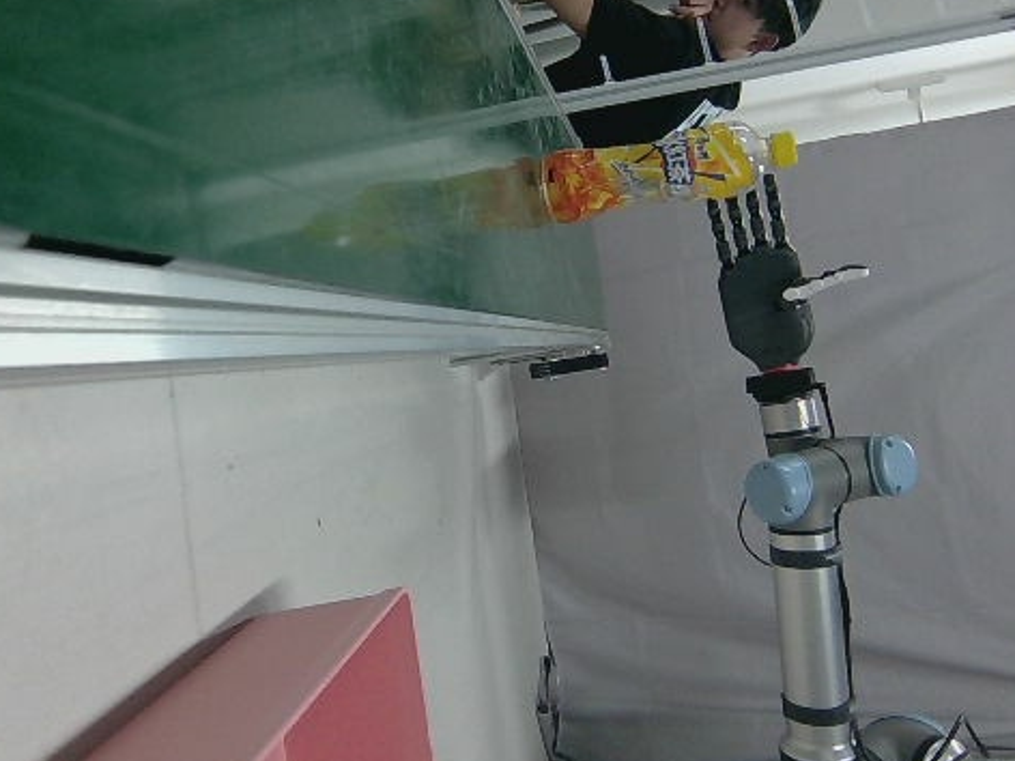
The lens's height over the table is 93 millimetres.
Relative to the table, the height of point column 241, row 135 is 0 millimetres.
